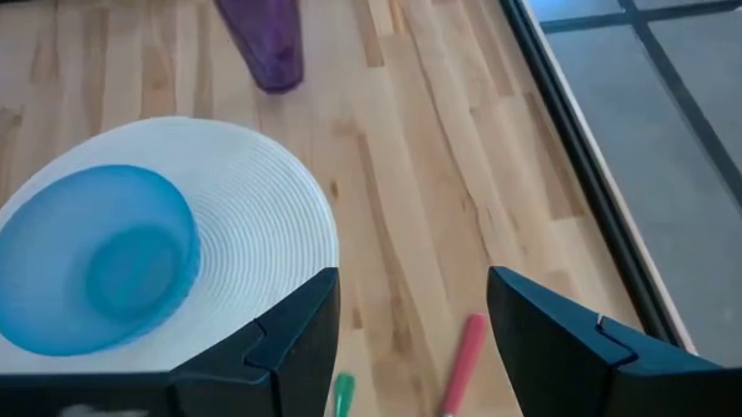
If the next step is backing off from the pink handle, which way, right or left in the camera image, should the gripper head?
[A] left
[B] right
[A]
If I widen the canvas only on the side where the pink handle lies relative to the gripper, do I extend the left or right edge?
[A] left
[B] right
[B]
